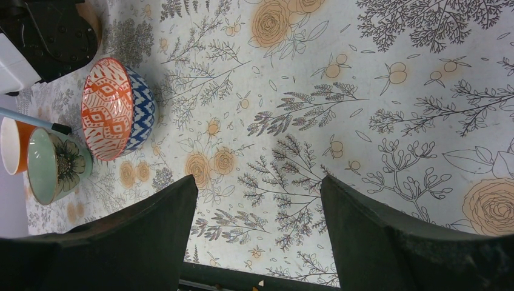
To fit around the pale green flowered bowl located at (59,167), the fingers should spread 11cm.
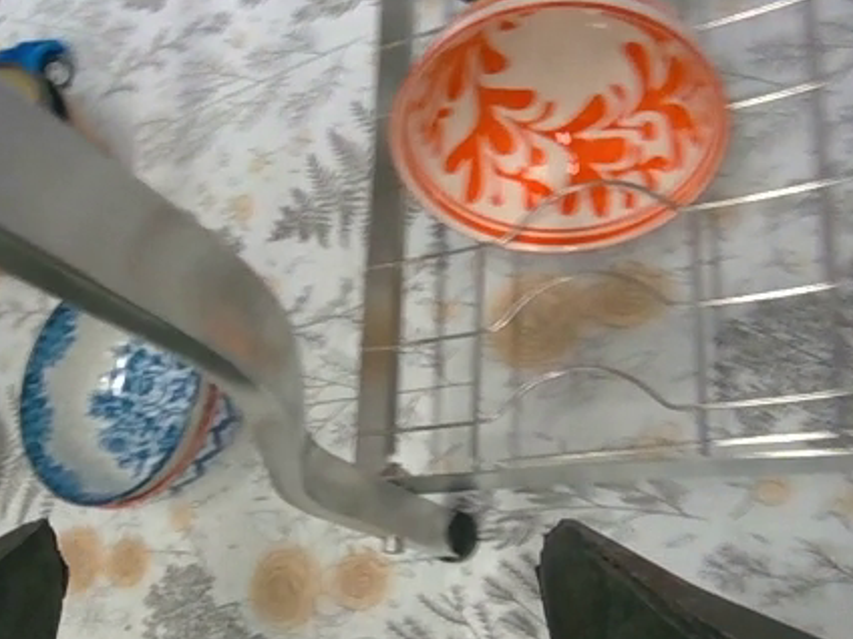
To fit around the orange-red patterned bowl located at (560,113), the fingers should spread 11cm.
